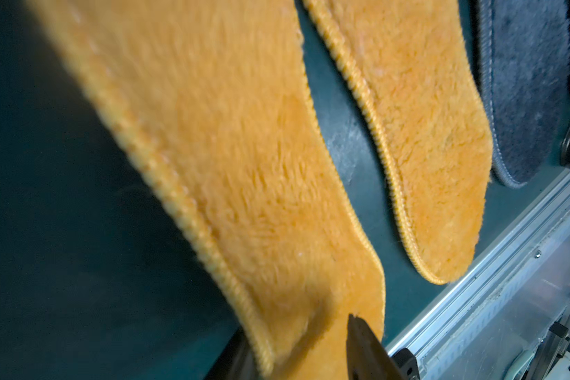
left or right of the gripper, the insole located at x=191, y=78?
I'm going with left.

